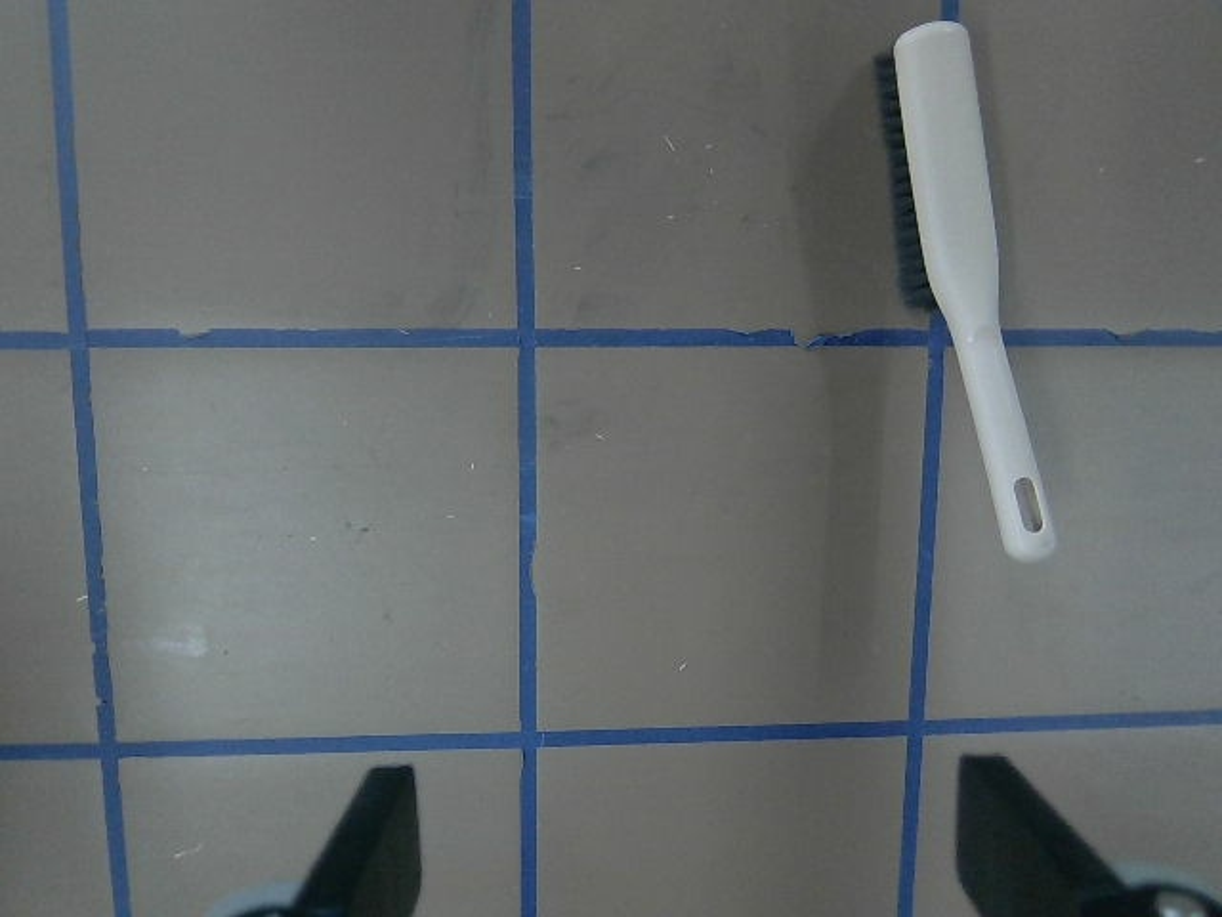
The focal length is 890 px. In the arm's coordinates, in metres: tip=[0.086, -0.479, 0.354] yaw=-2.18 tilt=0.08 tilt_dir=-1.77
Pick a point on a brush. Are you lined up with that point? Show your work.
Brush: pixel (927, 81)
Going straight down, the gripper lands at: (597, 517)
Error right in the image ≈ 0.169 m
Error up in the image ≈ 0.226 m
Image right, in the arm's axes = (cos(yaw), sin(yaw)) = (cos(-2.18), sin(-2.18)) = (-0.572, -0.820)
Image up, in the arm's axes = (-sin(yaw), cos(yaw)) = (0.820, -0.572)
Move = error right * image right + error up * image up = 0.169 * (-0.572, -0.820) + 0.226 * (0.820, -0.572) = (0.089, -0.268) m
Goal = tip + move = (0.086, -0.479) + (0.089, -0.268) = (0.175, -0.747) m
Distance to move = sqrt(0.089^2 + (-0.268)^2) = 0.282 m
Lined up (within 0.02 m)? 0.282 >= 0.02, so no
